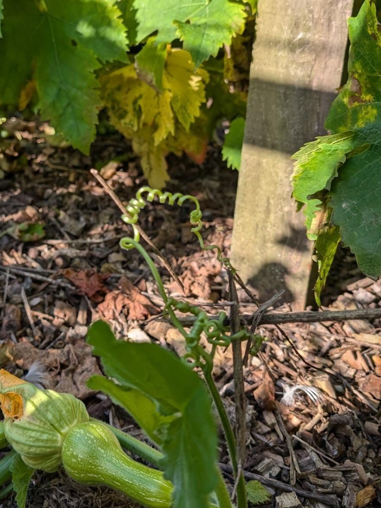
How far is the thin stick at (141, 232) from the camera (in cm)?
53.5
